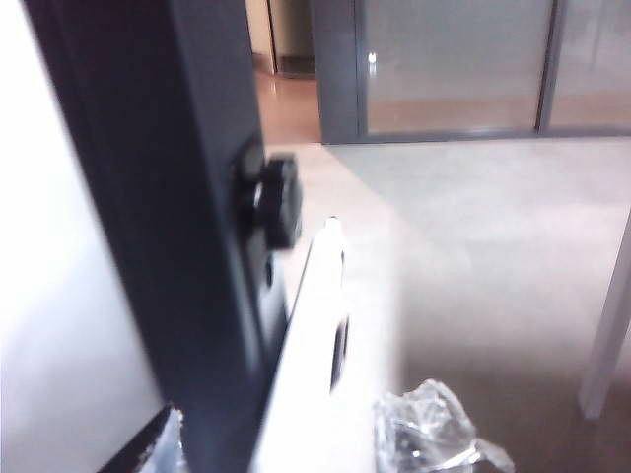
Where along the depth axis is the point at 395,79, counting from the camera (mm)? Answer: 2358 mm
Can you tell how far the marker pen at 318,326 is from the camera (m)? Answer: 0.13 m
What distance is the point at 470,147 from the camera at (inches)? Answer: 98 in
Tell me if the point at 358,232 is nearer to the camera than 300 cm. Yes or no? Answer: Yes
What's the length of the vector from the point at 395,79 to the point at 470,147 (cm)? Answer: 56 cm
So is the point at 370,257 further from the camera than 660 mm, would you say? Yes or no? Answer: Yes
